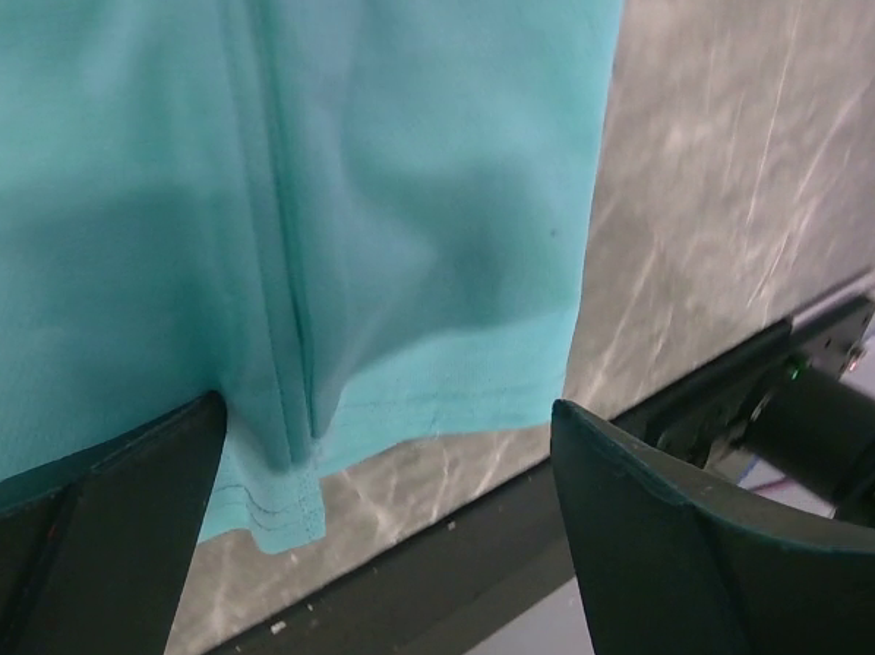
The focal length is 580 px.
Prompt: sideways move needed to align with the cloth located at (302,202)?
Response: 1.9 centimetres to the left

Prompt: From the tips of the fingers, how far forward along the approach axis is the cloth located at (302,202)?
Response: Roughly 2.9 centimetres

